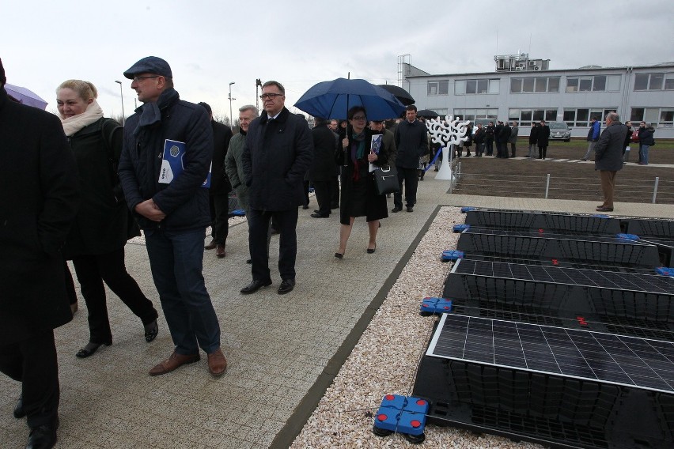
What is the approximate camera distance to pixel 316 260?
20.0 ft

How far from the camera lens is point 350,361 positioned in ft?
11.2

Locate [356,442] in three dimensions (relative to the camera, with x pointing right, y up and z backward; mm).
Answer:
(112, -1255, -2557)

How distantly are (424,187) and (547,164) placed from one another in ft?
36.1

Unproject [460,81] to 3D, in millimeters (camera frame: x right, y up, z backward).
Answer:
(12898, 14876, -46250)

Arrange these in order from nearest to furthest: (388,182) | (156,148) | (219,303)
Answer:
(156,148)
(219,303)
(388,182)

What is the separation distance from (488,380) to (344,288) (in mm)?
2416

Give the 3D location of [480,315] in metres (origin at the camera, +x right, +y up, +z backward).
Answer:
(1.33, -0.84, -4.10)

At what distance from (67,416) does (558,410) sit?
3.04 metres

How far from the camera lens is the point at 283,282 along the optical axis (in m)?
4.92

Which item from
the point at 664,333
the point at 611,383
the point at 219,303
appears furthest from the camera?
the point at 219,303

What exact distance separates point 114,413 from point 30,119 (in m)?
1.85

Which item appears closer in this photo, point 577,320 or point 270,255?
point 577,320

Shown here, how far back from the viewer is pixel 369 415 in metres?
2.79

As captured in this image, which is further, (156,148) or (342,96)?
(342,96)

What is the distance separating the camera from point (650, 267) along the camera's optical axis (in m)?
5.48

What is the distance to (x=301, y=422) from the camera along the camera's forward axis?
272 cm

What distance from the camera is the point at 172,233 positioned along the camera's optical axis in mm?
3086

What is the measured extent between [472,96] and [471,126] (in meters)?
26.0

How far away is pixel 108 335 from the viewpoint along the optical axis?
372cm

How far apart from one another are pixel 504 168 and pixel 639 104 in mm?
32082

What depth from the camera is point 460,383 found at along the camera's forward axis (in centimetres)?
282

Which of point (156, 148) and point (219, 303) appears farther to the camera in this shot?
point (219, 303)
